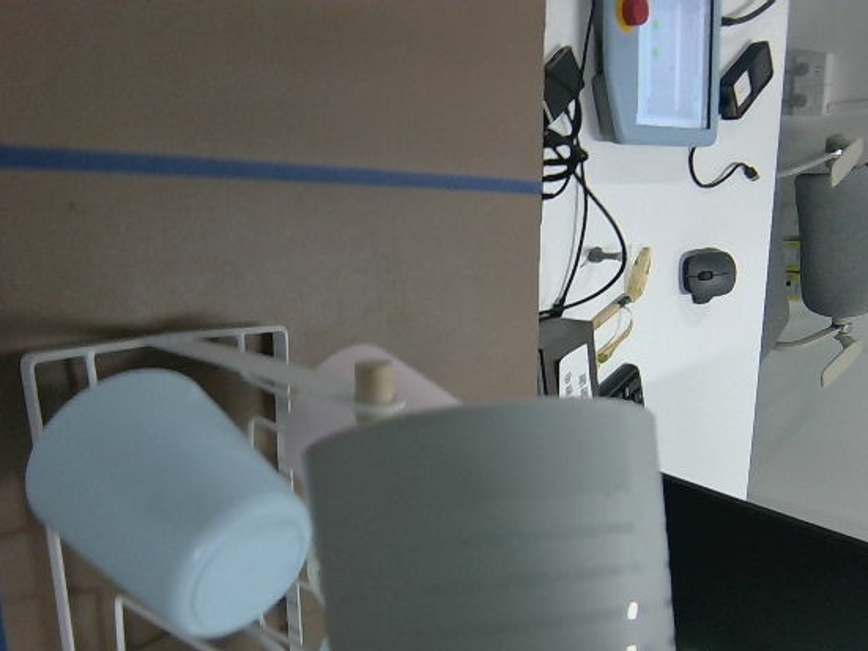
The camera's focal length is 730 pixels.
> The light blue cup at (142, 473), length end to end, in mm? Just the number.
103
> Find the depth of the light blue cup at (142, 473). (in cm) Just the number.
24.1
